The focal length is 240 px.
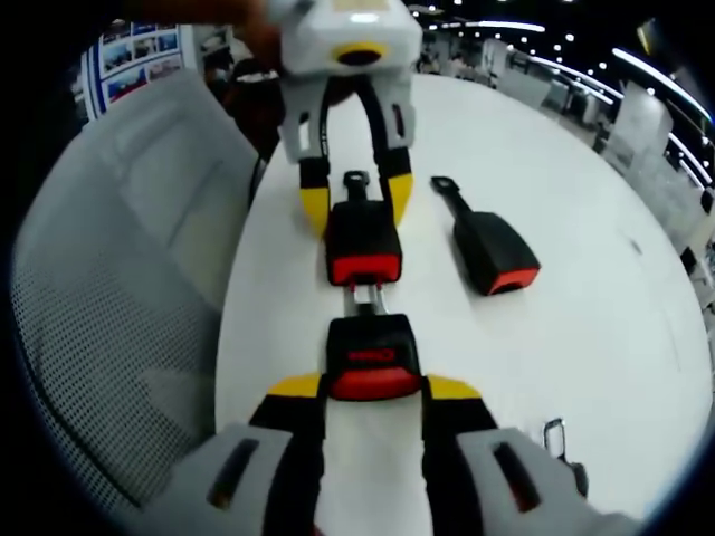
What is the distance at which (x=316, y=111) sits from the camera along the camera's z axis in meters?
0.13

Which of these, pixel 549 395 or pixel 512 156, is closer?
pixel 549 395

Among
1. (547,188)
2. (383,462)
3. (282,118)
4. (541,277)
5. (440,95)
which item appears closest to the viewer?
(383,462)

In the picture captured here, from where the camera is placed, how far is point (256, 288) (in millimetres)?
169

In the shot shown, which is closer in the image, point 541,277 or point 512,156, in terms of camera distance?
point 541,277

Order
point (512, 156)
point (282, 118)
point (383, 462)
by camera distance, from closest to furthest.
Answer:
point (383, 462) < point (282, 118) < point (512, 156)

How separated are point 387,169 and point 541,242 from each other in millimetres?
181

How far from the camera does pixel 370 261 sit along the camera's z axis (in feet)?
0.49

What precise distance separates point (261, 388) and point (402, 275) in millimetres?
127

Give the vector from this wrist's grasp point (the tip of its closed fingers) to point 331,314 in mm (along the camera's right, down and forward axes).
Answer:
(-26, -33, 32)

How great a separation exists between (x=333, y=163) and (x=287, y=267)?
0.16 metres

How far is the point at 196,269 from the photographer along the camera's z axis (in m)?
0.16

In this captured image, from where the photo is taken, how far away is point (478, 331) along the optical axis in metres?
0.15

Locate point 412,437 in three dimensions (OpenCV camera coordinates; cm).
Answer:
(2.8, 9.6, 11.1)

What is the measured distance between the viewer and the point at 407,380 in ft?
0.35

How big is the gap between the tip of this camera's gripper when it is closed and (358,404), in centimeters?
1.8

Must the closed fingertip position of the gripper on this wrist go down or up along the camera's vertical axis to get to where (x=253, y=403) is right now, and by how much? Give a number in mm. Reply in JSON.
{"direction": "down", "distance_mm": 21}

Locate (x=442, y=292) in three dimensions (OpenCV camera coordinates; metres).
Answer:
(0.058, 0.015, 0.167)

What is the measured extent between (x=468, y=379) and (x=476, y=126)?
1.635 feet

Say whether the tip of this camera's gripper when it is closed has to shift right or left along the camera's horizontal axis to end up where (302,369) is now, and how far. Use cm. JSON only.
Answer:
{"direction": "left", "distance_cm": 4.3}

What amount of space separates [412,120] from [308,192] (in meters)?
0.09

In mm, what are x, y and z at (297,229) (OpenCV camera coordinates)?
(-59, -38, 204)

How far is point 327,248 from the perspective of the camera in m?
0.15

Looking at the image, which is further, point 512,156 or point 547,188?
point 512,156

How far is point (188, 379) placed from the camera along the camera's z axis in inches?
4.69

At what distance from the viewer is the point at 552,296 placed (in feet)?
0.53
